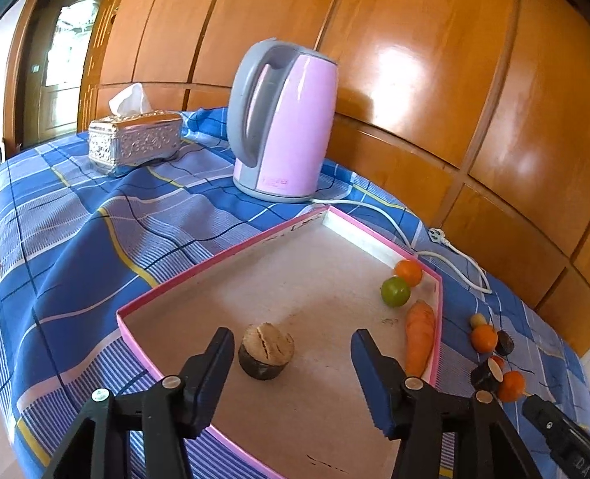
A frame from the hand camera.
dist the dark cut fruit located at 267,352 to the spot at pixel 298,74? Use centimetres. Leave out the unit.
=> 33.1
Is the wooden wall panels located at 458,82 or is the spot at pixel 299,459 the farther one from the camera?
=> wooden wall panels located at 458,82
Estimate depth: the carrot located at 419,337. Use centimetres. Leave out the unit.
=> 18.9
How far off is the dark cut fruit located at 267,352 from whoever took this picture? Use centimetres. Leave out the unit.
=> 13.6
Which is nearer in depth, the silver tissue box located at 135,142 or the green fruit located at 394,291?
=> green fruit
